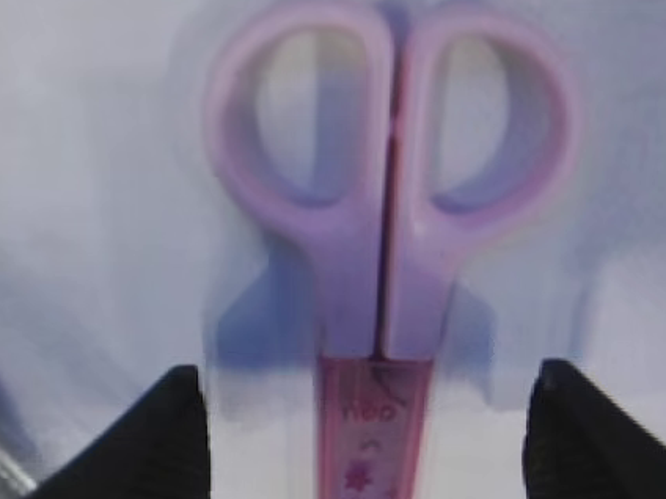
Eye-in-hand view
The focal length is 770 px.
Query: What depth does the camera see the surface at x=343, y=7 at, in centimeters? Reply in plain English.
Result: Relative to the camera, the surface at x=343, y=7 sits at a depth of 10.5 centimeters.
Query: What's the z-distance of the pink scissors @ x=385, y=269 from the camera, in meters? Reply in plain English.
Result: From the lens, the pink scissors @ x=385, y=269 is about 0.117 meters away.
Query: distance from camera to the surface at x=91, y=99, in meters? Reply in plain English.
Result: From the lens, the surface at x=91, y=99 is about 0.111 meters away.
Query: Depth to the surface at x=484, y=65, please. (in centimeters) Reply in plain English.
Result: The surface at x=484, y=65 is at a depth of 10.8 centimeters.
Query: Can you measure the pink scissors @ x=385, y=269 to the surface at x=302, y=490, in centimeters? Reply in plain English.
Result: Measured in 3D, the distance from the pink scissors @ x=385, y=269 to the surface at x=302, y=490 is 4.8 centimeters.
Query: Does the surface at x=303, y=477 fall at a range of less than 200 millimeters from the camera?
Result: Yes.
